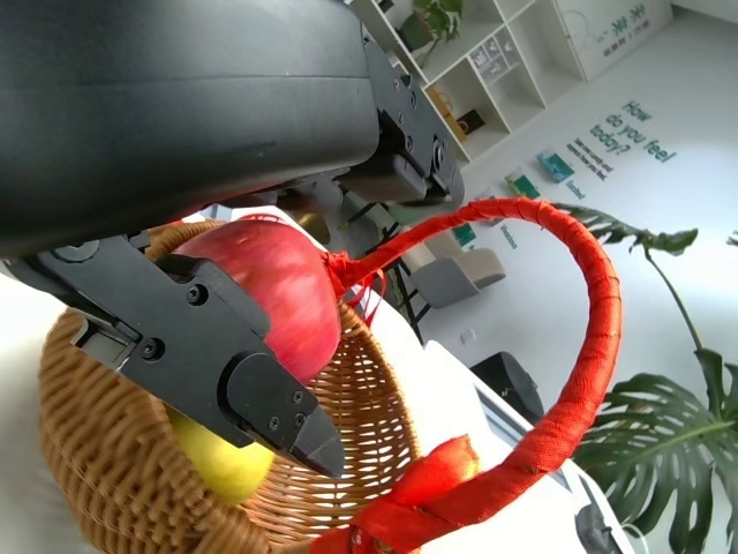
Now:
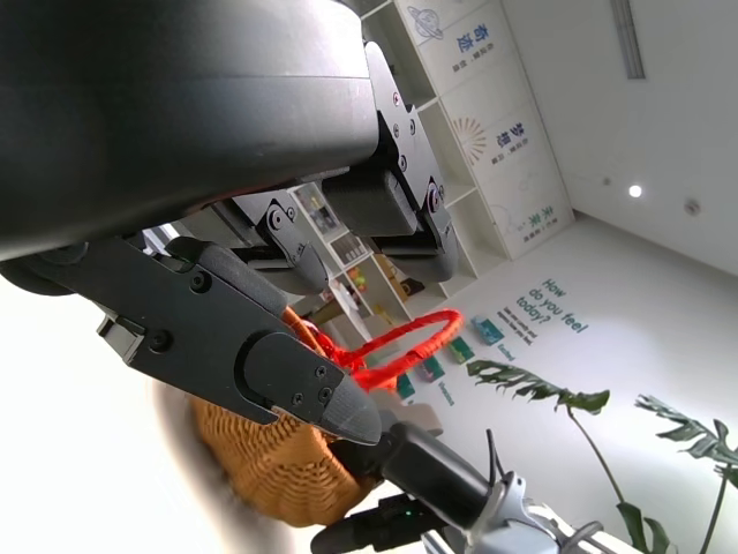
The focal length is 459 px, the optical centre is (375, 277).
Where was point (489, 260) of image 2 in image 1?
[560, 84]
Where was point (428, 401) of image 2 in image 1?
[490, 245]
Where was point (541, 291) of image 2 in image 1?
[621, 116]
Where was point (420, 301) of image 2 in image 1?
[479, 139]
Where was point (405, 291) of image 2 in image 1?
[462, 129]
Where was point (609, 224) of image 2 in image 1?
[720, 19]
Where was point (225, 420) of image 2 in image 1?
hidden
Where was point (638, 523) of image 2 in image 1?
[717, 369]
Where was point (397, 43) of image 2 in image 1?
out of view
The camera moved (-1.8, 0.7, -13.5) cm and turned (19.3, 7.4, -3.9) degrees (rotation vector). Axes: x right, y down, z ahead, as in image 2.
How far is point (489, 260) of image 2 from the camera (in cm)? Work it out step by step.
Same point in image 1: (560, 84)
Lens distortion: small
Without the rotation = (560, 84) rotated by (-19.3, -7.4, 3.9) degrees = (490, 263)
Shift in y = 263 − 260 = 3 px, too small to triangulate
Estimated depth ≈ 428.6 cm
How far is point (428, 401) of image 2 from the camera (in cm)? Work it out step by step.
Same point in image 1: (490, 245)
Lens distortion: small
Without the rotation = (490, 245) rotated by (-19.3, -7.4, 3.9) degrees = (428, 408)
Shift in y = 408 − 401 = 7 px, too small to triangulate
Estimated depth ≈ 346.2 cm
